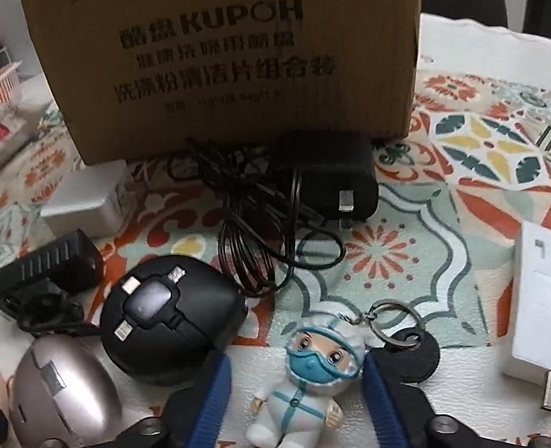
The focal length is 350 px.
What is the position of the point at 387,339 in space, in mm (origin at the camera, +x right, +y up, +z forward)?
(40, -41, 116)

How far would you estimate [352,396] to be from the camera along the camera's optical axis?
112mm

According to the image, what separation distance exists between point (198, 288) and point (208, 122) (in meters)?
0.12

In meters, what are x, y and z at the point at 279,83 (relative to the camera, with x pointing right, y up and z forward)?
(0.001, 0.081, 0.191)

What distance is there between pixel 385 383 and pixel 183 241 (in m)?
0.12

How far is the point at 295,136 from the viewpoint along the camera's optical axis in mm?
183

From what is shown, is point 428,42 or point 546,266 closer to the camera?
point 546,266

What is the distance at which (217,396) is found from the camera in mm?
94

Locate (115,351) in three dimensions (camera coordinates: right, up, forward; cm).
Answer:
(-5.9, -4.4, 11.3)

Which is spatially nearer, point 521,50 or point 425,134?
point 425,134

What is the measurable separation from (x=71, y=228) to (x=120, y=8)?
0.13m

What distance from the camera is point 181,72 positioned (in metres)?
0.19

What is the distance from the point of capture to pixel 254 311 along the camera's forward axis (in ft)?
0.47

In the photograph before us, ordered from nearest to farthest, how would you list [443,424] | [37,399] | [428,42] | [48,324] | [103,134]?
1. [443,424]
2. [37,399]
3. [48,324]
4. [103,134]
5. [428,42]

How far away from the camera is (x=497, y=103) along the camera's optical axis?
0.26 m

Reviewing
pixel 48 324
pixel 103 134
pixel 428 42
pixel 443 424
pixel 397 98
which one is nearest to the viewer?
pixel 443 424

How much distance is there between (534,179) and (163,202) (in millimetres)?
234

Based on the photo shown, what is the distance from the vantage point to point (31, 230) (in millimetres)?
210

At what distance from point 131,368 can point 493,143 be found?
25.2cm

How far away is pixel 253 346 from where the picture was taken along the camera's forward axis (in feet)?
0.43

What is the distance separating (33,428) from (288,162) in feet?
0.51

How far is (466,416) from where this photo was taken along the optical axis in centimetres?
9.9
